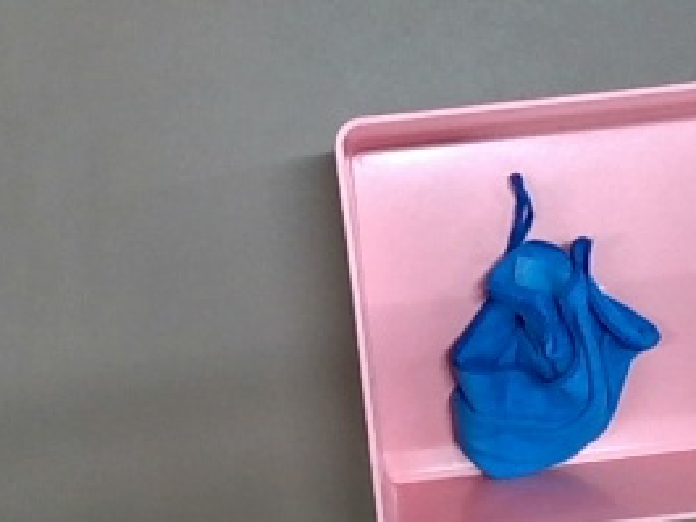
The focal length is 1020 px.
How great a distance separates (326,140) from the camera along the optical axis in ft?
2.106

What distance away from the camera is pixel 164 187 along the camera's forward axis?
0.642m

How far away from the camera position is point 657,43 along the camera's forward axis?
2.108ft

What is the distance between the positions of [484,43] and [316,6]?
106 mm

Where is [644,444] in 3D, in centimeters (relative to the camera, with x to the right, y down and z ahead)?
(19.2, 12.0, 65.6)

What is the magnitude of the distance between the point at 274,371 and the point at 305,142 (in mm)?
146

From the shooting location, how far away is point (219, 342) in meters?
0.649

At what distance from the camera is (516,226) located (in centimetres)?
64.1

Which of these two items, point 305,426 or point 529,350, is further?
point 305,426

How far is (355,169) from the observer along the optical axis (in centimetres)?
63.8

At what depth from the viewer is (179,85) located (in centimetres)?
63.8

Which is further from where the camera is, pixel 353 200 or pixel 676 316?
pixel 676 316

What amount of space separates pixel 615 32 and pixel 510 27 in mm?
66

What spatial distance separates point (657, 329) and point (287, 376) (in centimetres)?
23.3

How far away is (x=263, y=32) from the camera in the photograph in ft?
2.089

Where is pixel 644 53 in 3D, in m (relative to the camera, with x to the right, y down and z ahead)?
(0.185, -0.129, 0.643)

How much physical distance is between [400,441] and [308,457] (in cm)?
6.1

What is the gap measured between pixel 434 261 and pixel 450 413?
0.099 metres

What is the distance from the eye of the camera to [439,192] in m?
0.641

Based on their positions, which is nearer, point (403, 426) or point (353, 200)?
point (353, 200)

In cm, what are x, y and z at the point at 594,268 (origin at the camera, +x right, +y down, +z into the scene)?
(15.6, 0.6, 64.7)
